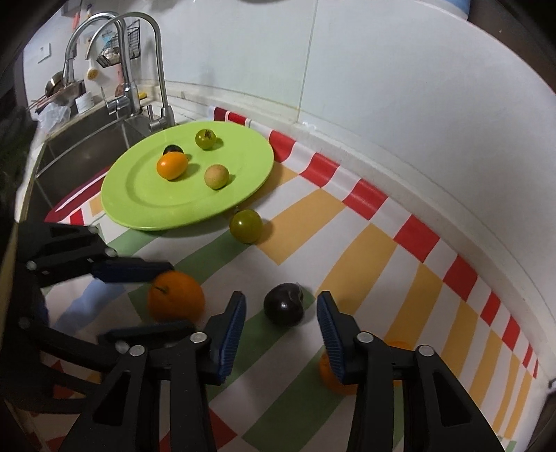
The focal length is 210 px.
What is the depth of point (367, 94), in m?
0.176
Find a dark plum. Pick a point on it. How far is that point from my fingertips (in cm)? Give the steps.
Where the fingertips would meet: pixel (283, 298), depth: about 12.9 cm
Dark plum: pixel (283, 313), depth: about 13.3 cm
Ahead = object depth - fingertip depth = 13.3 - 12.9 = 0.4 cm
Right of the fingertips: about 0.0 cm
Down from the fingertips: about 1.1 cm
Total distance = sqrt(ahead^2 + right^2 + down^2) = sqrt(0.4^2 + 0.0^2 + 1.1^2) = 1.2 cm
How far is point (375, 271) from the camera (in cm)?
18.2
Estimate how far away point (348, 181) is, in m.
0.234
